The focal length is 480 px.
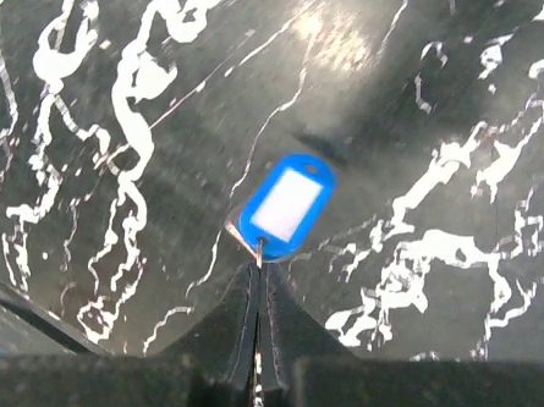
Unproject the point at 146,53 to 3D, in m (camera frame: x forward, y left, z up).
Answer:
(0.189, 0.050, 0.059)

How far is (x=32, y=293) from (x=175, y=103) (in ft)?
0.636

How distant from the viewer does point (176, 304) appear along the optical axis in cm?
26.6

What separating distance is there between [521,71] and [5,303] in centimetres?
35.0

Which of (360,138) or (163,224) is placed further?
(163,224)

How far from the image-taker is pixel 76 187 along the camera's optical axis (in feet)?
0.798

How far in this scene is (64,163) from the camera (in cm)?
23.7

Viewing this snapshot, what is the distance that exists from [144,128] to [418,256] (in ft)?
0.420

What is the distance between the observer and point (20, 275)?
305 mm

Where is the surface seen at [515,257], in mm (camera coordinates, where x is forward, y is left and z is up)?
(182, -92, -20)

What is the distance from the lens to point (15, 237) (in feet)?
0.936

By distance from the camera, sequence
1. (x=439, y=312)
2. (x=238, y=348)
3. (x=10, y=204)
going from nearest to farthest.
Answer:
(x=238, y=348) < (x=439, y=312) < (x=10, y=204)

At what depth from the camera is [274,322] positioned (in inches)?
3.77

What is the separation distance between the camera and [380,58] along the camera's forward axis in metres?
0.161

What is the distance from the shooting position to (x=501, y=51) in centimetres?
14.8

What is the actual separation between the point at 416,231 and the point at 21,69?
0.187 m

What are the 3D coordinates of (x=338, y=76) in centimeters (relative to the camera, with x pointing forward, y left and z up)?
(16.9, -2.3, 4.4)

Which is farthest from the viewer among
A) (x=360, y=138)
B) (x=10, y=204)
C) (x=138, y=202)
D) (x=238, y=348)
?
(x=10, y=204)

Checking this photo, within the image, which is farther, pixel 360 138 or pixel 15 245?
pixel 15 245

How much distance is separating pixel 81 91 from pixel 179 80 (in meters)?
0.051

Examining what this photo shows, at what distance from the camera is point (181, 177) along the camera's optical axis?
21.7cm

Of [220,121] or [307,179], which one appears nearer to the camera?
[307,179]

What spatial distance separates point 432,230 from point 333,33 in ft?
0.275
